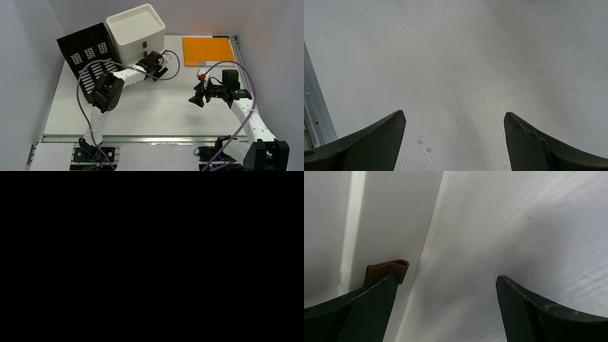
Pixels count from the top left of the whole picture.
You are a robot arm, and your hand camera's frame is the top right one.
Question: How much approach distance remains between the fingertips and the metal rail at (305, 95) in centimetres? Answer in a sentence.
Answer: Along the tool axis, the metal rail at (305, 95) sits beyond the tool tip by 10.5 cm.

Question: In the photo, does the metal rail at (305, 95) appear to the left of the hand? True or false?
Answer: true

